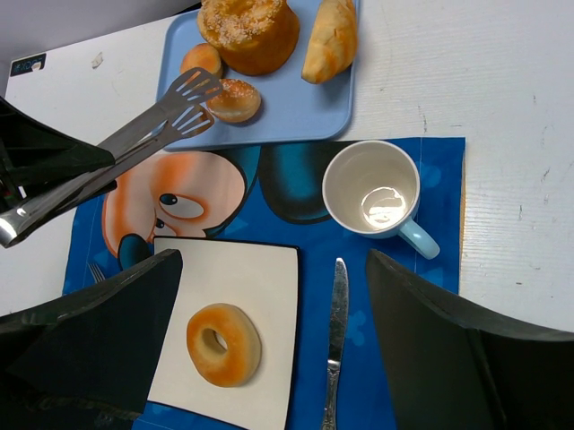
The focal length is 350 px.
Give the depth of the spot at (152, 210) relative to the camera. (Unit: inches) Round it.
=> 20 in
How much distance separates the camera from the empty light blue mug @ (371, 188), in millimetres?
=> 380 mm
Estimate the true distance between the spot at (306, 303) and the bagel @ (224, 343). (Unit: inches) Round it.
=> 4 in
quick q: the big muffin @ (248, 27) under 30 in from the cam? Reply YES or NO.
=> YES
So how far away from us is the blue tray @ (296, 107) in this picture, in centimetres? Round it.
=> 45 cm
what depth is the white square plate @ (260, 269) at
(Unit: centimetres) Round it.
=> 42 cm
